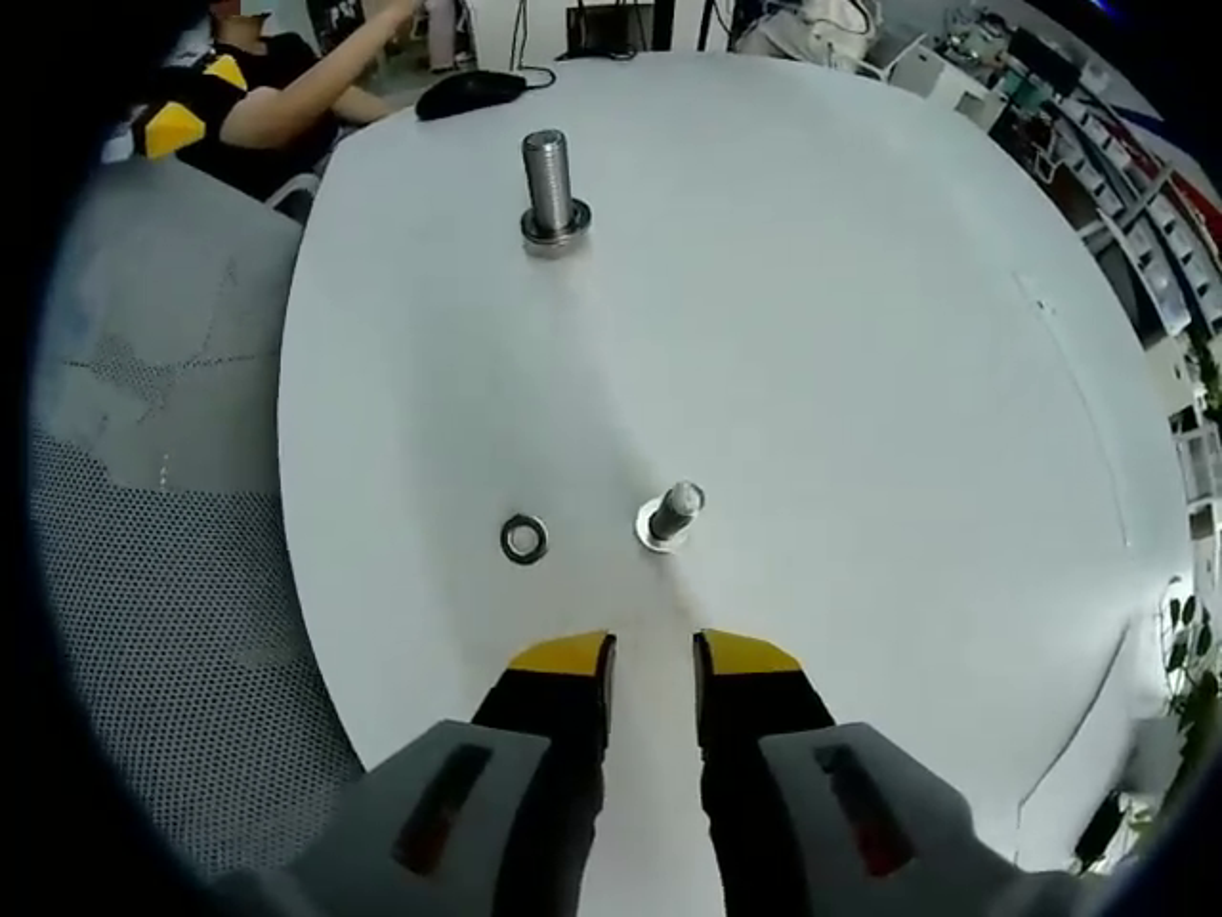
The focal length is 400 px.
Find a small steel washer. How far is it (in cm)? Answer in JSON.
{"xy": [516, 520], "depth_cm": 15.2}
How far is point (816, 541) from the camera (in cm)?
15.3
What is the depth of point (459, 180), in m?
0.22
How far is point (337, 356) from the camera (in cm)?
17.3
